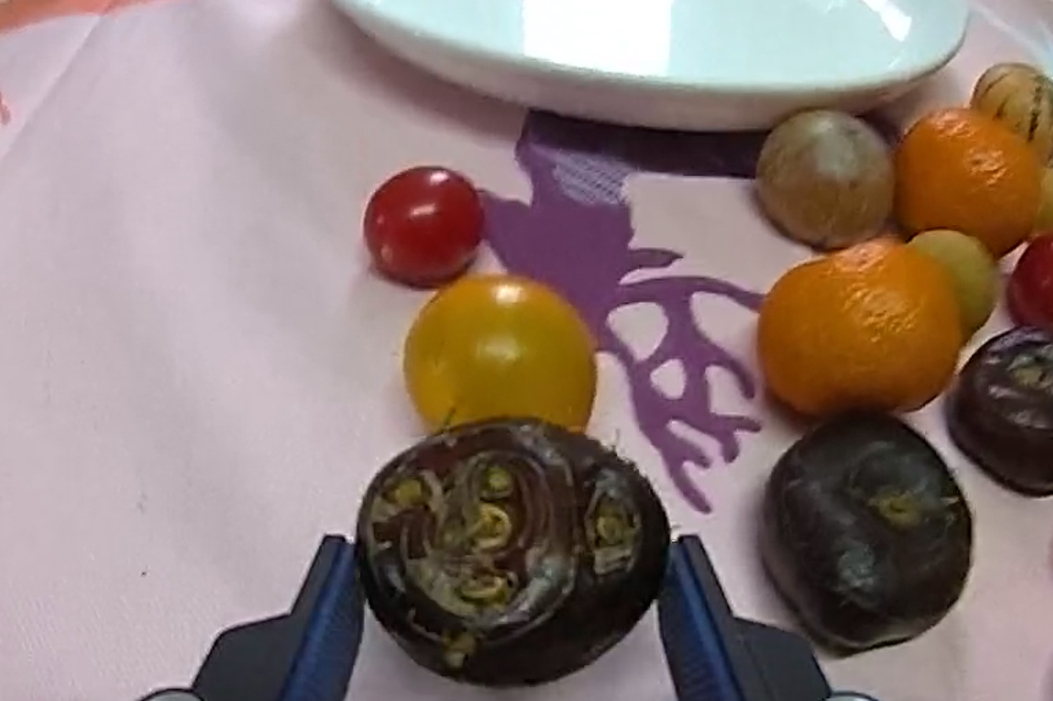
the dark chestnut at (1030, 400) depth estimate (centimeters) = 16.5
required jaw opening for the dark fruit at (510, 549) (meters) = 0.042
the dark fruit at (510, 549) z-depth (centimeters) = 10.9
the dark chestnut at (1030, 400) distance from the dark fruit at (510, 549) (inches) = 5.2
